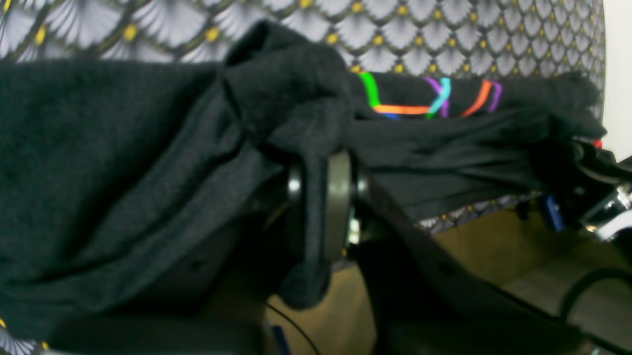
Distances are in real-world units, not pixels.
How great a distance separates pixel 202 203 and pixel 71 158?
0.054 meters

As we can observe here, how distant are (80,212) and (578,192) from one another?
380mm

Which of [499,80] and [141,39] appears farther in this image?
[499,80]

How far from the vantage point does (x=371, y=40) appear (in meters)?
0.188

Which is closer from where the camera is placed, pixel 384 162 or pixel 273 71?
pixel 273 71

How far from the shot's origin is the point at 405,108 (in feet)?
0.635

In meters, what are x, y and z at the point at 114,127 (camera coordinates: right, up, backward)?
(-0.088, 0.022, -0.113)

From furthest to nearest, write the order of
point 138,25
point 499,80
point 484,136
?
1. point 499,80
2. point 484,136
3. point 138,25

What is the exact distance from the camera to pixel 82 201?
113mm

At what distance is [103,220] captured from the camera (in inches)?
4.73

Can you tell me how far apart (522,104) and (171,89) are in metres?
0.274

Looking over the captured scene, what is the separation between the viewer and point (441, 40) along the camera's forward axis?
0.215 metres

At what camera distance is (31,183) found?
10.7cm

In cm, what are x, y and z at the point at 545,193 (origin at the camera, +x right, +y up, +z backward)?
(23.9, -1.4, -28.3)

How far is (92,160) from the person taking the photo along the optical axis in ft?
0.366

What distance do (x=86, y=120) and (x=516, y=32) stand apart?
0.338 m

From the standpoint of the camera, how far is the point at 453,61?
22.6 centimetres

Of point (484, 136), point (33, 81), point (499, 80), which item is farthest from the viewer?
point (499, 80)

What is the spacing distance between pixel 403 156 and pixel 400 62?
0.072 meters

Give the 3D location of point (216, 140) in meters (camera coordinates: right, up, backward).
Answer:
(-0.050, 0.019, -0.128)

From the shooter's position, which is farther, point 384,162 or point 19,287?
point 384,162

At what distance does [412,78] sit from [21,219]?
22.5 cm

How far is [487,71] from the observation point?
24.6cm
